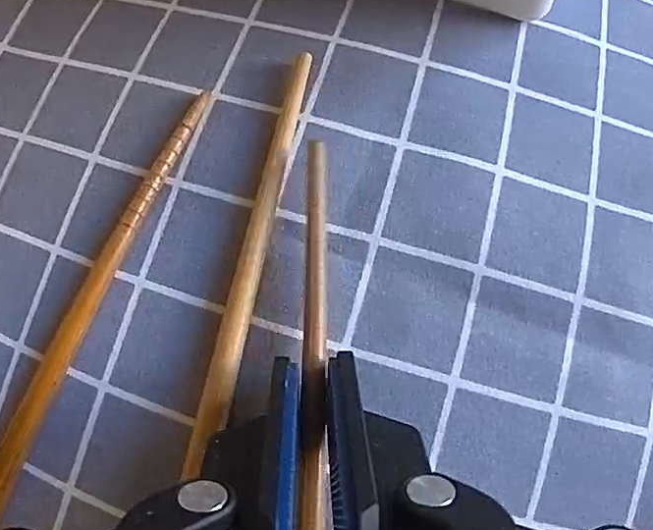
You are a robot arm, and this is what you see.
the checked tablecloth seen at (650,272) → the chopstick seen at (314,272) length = 87 mm
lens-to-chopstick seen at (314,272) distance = 142 mm
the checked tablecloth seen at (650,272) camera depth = 142 mm
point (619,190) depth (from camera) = 149 mm
